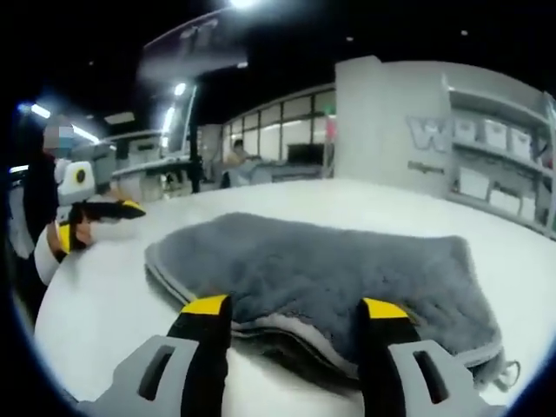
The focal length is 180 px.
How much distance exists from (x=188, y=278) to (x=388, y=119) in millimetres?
2824

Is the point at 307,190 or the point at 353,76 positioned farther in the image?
the point at 353,76

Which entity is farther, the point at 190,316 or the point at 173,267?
the point at 173,267

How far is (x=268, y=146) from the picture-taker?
4.70m

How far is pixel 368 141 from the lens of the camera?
2.34 metres

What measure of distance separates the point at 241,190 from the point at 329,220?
38.6cm

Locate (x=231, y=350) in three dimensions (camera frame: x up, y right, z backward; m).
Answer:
(-0.086, -0.038, -0.091)

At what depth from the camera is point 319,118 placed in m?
3.52

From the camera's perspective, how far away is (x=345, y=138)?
2533 millimetres

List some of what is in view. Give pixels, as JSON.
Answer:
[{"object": "folded towel", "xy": [339, 270]}]

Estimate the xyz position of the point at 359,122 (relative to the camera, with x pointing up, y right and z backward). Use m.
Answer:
(1.380, 1.018, -2.335)

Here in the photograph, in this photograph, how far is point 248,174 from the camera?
2.41 meters

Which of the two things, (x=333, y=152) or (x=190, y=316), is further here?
(x=333, y=152)

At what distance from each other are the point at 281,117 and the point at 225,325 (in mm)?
4864

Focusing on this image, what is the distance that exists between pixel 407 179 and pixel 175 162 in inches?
103.83

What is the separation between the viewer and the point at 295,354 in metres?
0.08

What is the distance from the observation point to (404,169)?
2.16m

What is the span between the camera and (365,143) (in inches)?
93.77
